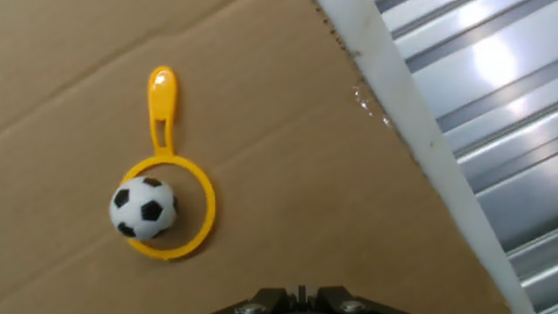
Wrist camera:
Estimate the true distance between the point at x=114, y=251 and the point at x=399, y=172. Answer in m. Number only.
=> 0.174
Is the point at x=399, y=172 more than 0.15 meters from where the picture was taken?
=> yes
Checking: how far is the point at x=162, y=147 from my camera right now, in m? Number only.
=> 0.314
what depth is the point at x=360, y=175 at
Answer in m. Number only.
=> 0.301
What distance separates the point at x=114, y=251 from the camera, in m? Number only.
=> 0.319
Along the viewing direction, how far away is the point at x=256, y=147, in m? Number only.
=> 0.308
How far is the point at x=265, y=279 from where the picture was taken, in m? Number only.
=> 0.308
